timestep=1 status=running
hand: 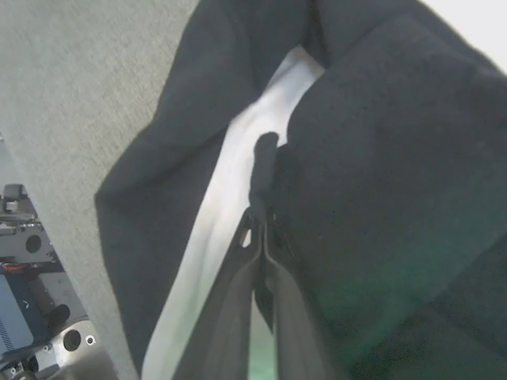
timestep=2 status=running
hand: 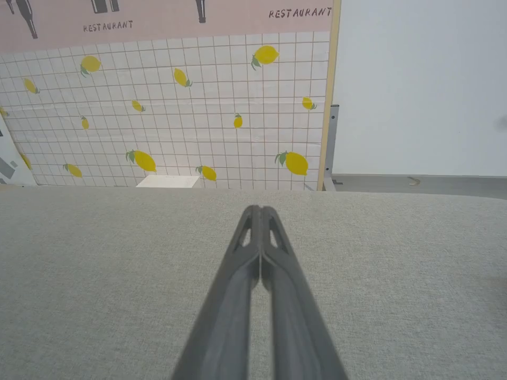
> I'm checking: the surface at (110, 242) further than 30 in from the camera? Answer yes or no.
no
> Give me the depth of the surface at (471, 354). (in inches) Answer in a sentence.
The scene depth at the surface at (471, 354) is 7.9 in.
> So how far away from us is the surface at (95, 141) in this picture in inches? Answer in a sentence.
The camera is separated from the surface at (95, 141) by 40.3 in.
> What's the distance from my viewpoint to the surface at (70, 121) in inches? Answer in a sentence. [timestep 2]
The distance between the camera and the surface at (70, 121) comes out to 39.1 in.
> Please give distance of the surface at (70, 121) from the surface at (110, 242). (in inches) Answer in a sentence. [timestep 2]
The segment joining the surface at (70, 121) and the surface at (110, 242) has a length of 35.6 in.
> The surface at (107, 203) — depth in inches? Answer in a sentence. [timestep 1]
The distance from the camera to the surface at (107, 203) is 4.8 in.
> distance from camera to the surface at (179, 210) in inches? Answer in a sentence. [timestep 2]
In camera coordinates, the surface at (179, 210) has a depth of 15.9 in.
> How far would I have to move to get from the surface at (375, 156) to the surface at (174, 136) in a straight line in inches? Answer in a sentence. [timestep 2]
In the real scene, the surface at (375, 156) and the surface at (174, 136) are separated by 31.5 in, point to point.
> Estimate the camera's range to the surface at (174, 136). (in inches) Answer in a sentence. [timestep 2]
The surface at (174, 136) sits 38.0 in from the camera.
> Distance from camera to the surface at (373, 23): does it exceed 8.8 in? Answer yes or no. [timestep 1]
no
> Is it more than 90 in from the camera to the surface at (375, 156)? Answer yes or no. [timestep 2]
no
